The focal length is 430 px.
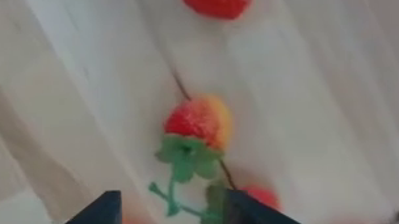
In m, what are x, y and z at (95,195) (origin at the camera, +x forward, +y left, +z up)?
(0.188, 0.048, -0.038)

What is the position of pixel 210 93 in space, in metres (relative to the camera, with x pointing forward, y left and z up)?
(0.179, -0.004, 0.007)

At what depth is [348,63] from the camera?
0.17 m

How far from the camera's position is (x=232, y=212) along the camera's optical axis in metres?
0.10

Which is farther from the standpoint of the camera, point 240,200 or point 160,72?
point 160,72

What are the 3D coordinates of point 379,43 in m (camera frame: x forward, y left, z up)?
(0.173, -0.067, 0.025)

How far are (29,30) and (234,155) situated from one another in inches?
4.02

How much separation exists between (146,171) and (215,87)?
0.154ft

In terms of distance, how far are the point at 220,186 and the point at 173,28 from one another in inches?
2.73

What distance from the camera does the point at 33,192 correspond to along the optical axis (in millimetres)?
189

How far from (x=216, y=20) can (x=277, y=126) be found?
1.93 inches

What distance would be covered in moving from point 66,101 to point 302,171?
10.4 cm

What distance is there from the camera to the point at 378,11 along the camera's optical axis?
0.17 metres

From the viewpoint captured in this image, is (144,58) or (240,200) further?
(144,58)

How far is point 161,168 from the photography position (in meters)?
0.18

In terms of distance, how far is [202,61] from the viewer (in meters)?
0.18

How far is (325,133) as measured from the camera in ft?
0.59

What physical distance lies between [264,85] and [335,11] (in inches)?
1.48

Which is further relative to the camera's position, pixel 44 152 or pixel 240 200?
pixel 44 152

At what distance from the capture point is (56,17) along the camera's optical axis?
0.580ft

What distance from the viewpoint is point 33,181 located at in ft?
0.62
